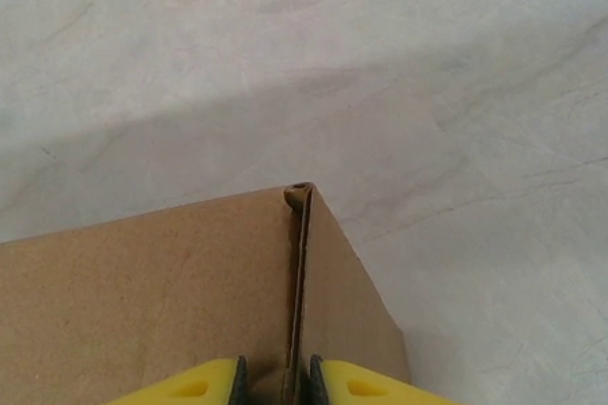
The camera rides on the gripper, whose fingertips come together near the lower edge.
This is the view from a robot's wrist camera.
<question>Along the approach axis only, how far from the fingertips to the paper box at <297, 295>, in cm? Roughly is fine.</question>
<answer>Around 1cm</answer>
